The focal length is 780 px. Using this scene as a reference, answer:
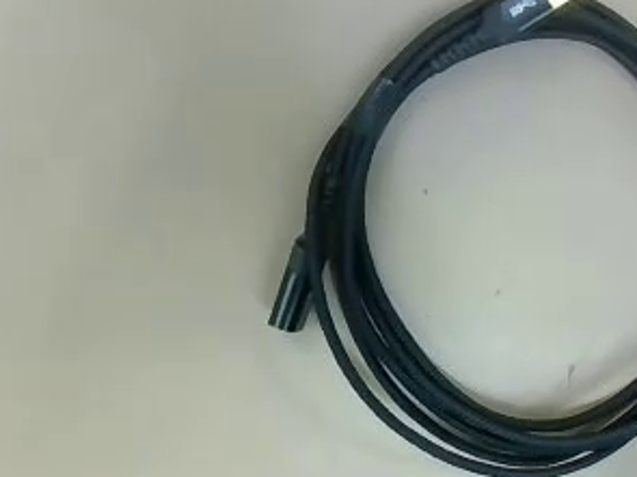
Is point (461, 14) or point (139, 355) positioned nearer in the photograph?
point (461, 14)

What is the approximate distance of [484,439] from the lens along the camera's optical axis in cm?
27.7

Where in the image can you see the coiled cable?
(530, 240)

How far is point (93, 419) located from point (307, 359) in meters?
0.09

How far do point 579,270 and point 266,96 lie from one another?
5.18 inches

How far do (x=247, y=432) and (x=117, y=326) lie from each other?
62 millimetres

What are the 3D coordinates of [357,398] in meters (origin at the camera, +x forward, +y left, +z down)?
(0.284, -0.014, 0.059)

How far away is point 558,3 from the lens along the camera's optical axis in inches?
9.65

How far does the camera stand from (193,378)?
11.07 inches

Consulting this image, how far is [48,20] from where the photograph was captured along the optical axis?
26.6 centimetres

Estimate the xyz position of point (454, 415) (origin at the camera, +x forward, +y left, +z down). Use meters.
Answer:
(0.275, -0.049, 0.064)

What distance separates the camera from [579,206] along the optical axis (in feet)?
0.92

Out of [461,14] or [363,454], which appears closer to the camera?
[461,14]

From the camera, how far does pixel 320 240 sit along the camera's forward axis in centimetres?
26.7

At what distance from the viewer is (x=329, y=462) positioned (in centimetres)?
28.6

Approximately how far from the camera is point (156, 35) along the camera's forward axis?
0.27m

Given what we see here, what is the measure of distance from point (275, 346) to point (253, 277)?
26mm
